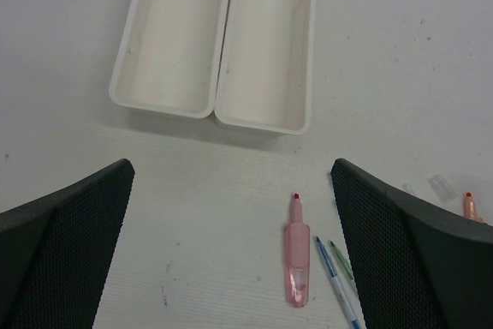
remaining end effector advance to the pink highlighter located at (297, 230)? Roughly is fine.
Close to 7 cm.
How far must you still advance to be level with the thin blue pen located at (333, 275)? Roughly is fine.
That'd be 4 cm.
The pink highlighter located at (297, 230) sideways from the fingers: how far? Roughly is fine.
I'd say 6 cm to the right.
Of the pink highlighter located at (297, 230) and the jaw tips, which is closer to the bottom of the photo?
The pink highlighter located at (297, 230) is nearer the bottom of the photo than the jaw tips.
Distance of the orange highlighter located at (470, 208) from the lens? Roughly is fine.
42 cm, roughly.
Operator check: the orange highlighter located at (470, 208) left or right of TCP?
I'd say right.
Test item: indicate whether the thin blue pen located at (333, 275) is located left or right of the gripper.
That's right.
